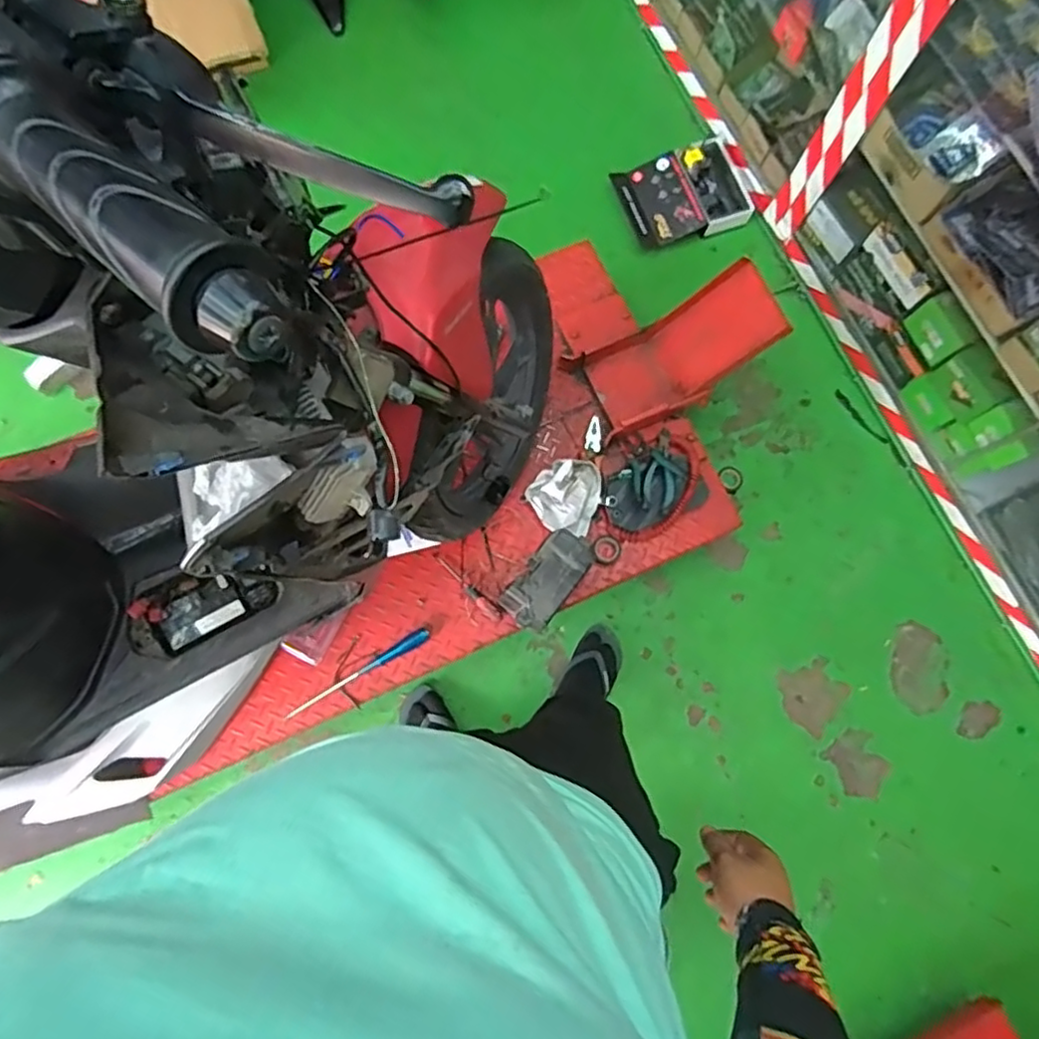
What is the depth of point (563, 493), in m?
1.242
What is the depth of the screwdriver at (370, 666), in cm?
120.4
